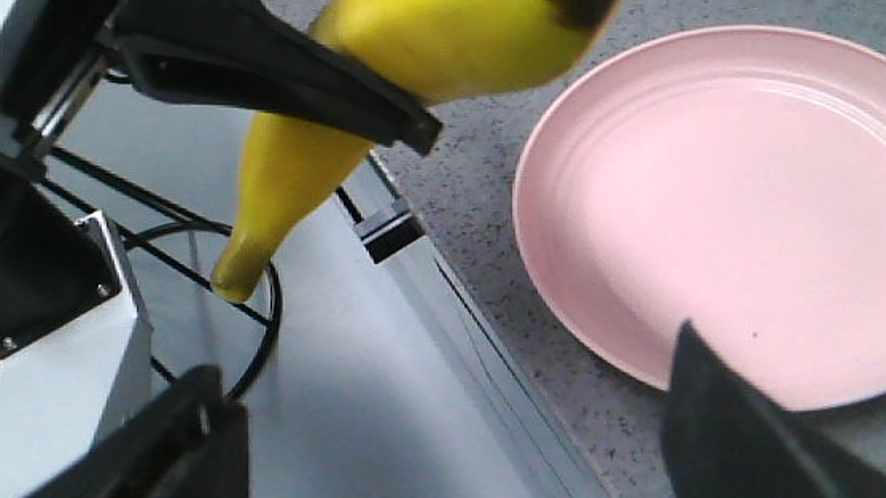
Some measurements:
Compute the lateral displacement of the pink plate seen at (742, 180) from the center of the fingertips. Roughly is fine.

0.14 m to the right

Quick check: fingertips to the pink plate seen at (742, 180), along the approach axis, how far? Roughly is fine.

0.25 m

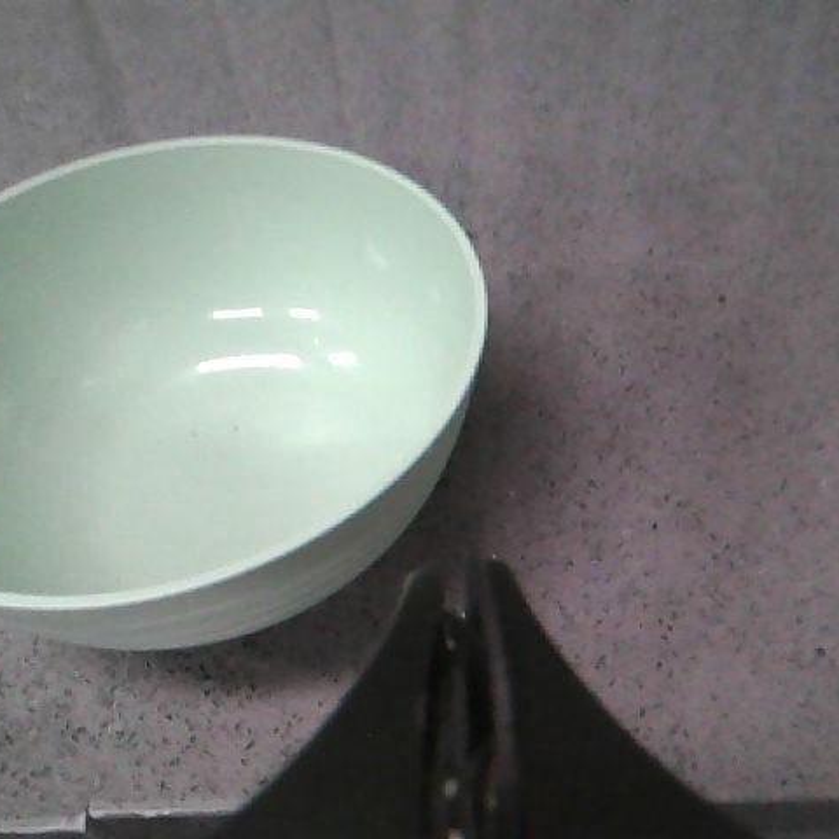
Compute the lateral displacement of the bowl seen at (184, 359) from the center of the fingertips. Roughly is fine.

0.11 m to the left

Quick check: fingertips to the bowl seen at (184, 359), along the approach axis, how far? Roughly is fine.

0.24 m

